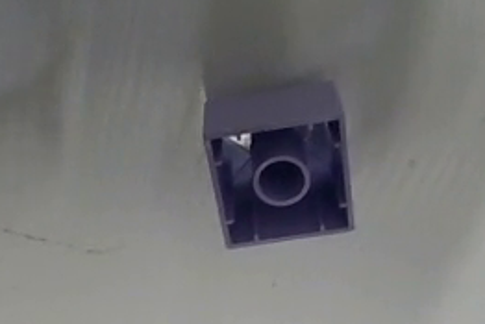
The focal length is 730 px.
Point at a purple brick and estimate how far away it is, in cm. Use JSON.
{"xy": [276, 152], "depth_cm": 16.3}
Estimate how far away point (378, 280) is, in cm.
20.9
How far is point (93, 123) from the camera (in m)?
0.182
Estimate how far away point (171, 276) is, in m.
0.208
